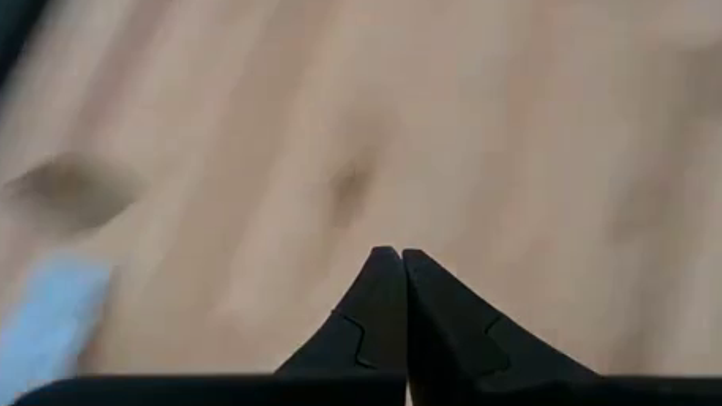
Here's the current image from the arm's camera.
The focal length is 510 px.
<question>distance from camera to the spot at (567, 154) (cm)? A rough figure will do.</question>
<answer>22</answer>
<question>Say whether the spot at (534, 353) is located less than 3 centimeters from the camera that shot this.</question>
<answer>no</answer>
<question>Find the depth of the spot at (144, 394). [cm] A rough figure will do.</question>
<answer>3</answer>
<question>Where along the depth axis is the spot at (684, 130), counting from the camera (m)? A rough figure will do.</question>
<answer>0.21</answer>
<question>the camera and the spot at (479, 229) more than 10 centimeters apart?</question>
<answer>yes</answer>
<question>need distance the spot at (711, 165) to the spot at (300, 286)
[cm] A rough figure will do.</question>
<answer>18</answer>
